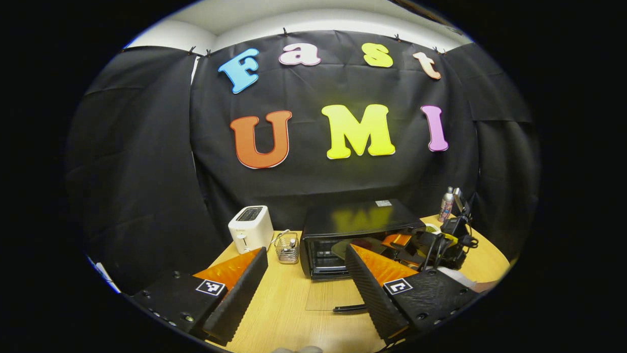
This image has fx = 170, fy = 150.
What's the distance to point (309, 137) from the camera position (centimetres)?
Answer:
67.7 cm
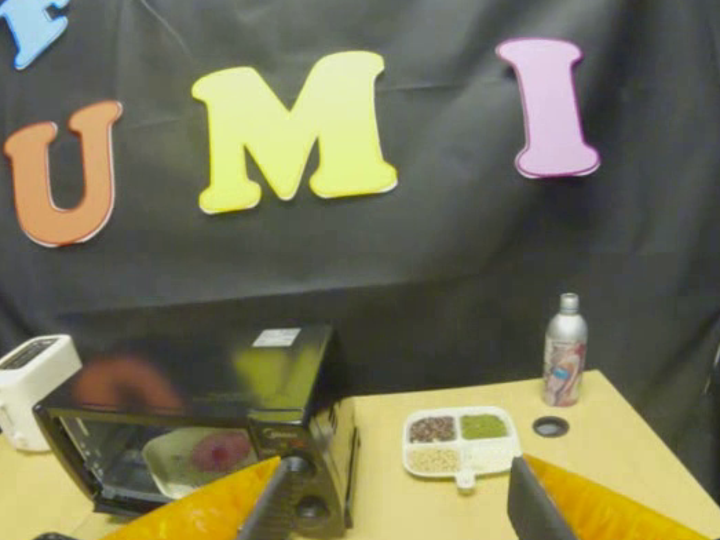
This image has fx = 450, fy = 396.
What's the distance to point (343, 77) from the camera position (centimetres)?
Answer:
67.8 cm
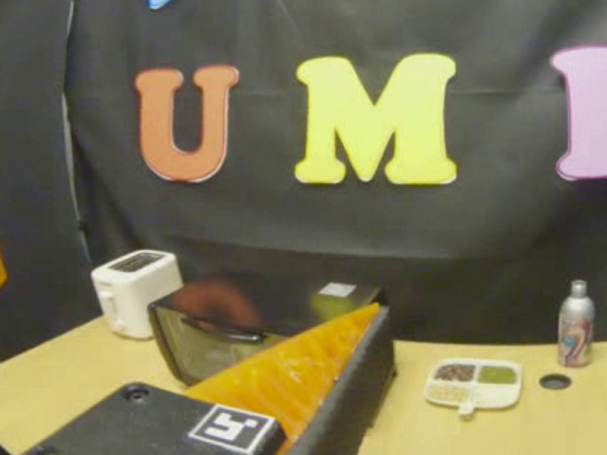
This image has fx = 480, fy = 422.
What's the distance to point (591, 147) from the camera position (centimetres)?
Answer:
72.1 cm
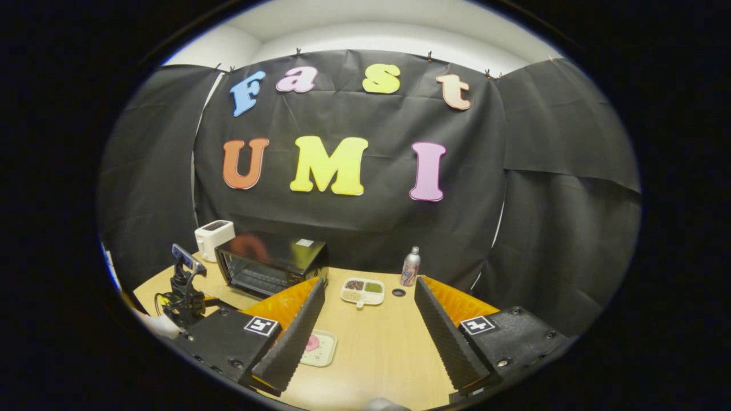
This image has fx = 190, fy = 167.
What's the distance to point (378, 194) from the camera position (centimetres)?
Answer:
77.9 cm
